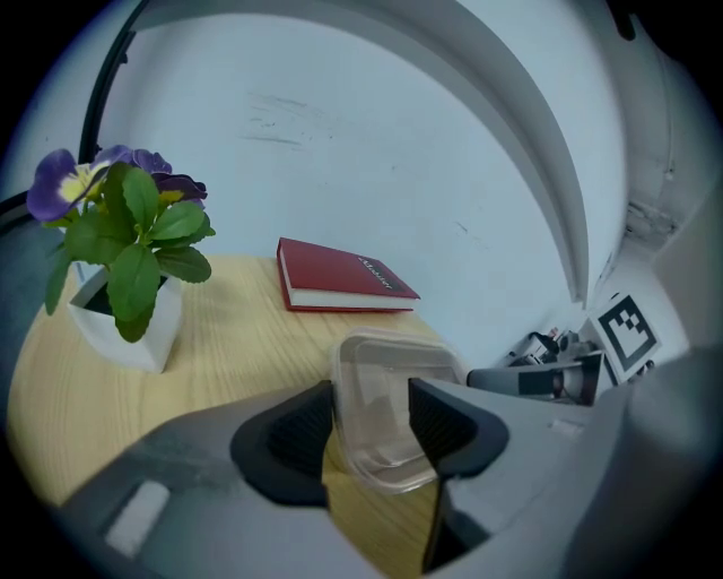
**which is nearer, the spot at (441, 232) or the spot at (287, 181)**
spot at (287, 181)

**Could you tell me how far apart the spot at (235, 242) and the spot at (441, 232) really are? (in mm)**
610

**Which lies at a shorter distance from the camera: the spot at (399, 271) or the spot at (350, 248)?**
spot at (350, 248)

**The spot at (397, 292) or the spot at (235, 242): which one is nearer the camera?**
spot at (397, 292)

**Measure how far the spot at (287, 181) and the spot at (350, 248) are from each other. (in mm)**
238

